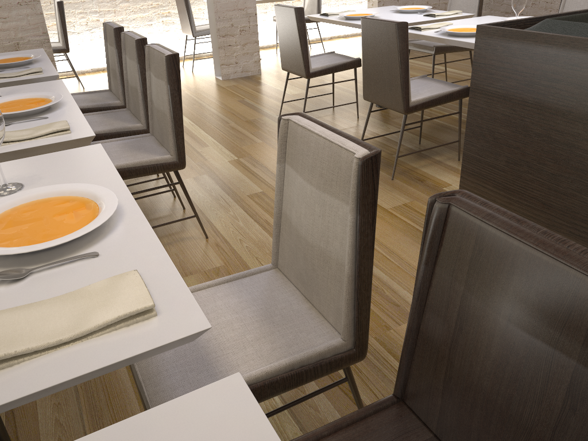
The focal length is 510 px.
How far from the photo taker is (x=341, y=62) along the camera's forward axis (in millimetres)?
3923

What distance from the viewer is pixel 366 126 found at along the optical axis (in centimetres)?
328

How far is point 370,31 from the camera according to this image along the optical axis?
2.92 m

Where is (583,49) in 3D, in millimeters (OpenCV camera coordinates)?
(927, -481, 1631)

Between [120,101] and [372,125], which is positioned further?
[372,125]

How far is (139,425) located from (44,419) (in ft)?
3.91

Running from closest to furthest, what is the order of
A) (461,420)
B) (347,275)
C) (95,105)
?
(461,420) < (347,275) < (95,105)

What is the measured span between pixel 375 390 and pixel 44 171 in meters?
1.19

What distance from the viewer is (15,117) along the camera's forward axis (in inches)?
74.6

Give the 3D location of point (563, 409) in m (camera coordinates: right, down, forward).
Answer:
(0.37, 0.29, 0.69)

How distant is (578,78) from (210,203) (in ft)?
6.29

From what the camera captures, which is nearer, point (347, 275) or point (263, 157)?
point (347, 275)

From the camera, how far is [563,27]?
5.98 feet

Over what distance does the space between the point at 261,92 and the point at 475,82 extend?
3.29 m

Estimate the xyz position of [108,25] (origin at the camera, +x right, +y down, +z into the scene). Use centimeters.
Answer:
(-118, -110, 324)

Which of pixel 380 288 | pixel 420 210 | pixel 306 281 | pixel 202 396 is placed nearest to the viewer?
pixel 202 396

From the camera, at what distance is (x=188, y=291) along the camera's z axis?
87 centimetres

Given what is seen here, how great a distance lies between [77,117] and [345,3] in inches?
261

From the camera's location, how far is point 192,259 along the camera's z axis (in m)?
2.37

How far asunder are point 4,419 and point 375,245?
160cm

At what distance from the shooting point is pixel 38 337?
759 mm

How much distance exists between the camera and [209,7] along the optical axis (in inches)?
217

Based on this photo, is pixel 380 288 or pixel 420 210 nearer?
pixel 380 288
